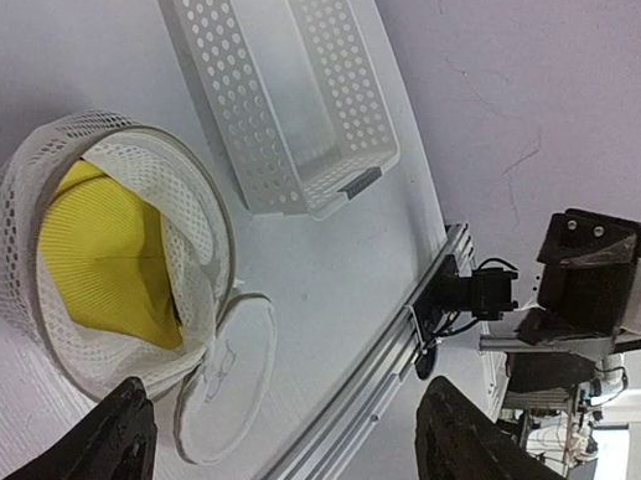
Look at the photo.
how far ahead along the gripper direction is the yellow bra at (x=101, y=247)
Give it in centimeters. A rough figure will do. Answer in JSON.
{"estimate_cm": 14}
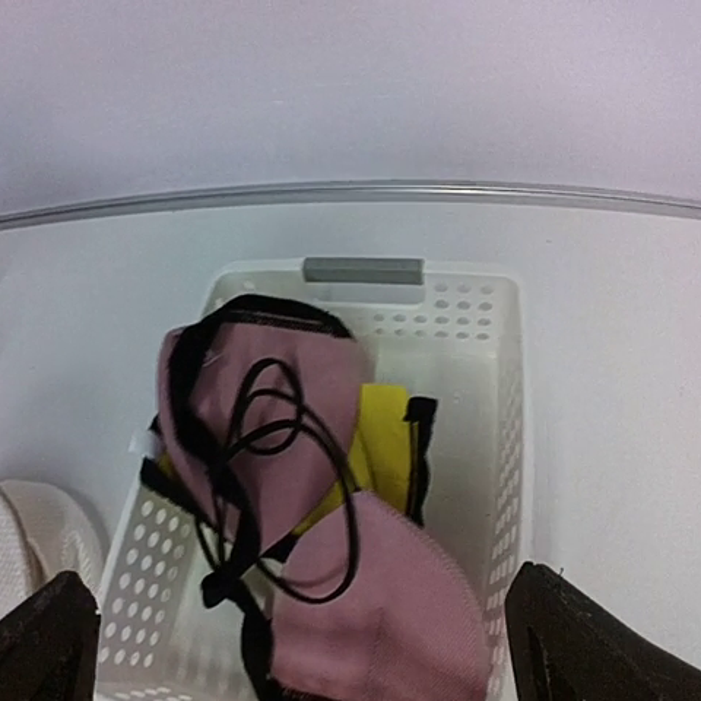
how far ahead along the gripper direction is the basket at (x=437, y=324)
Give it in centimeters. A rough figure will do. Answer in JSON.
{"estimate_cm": 25}
